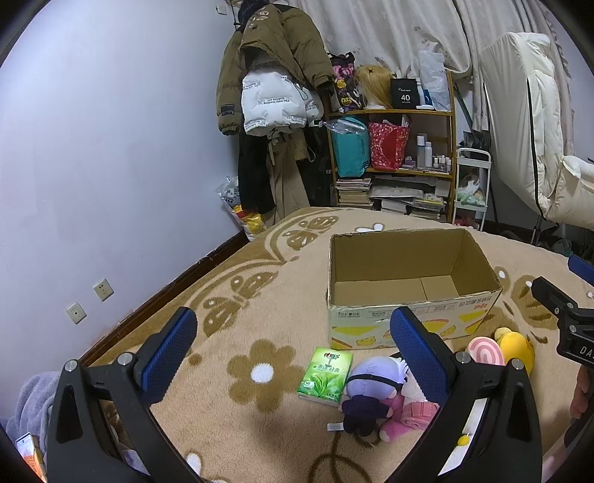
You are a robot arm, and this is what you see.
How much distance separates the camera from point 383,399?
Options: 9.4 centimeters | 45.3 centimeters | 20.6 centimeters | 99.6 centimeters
20.6 centimeters
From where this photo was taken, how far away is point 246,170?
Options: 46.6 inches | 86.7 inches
46.6 inches
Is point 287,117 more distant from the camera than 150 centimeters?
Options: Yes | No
No
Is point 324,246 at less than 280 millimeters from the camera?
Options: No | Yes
No
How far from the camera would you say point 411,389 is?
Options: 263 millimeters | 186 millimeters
186 millimeters
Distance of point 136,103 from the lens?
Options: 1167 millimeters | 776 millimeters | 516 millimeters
776 millimeters
